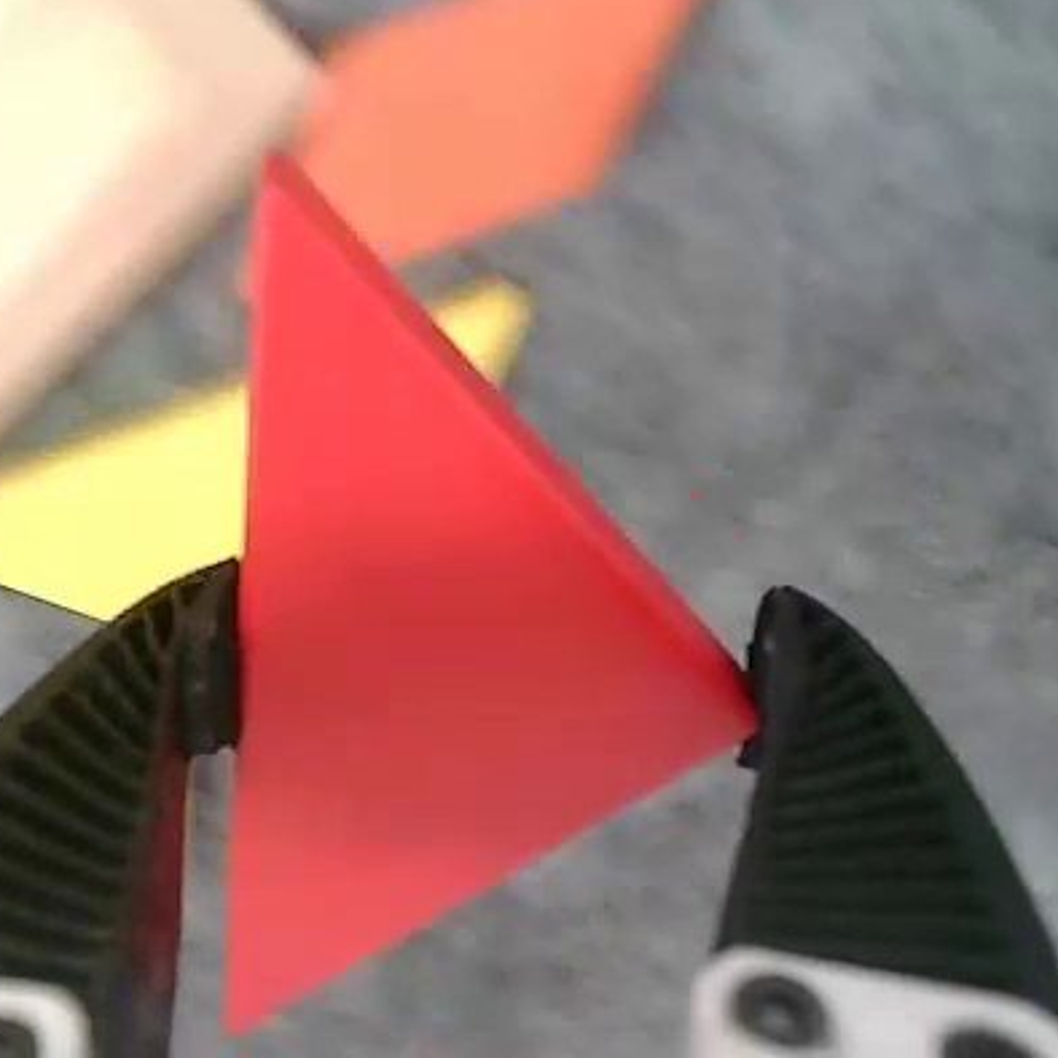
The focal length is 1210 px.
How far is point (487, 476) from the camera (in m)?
0.106
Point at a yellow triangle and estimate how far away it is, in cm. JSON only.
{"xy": [135, 506], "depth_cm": 17.9}
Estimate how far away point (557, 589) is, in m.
0.111
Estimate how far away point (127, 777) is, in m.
0.094
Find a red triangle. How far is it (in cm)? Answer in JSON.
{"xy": [476, 675], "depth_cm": 11.6}
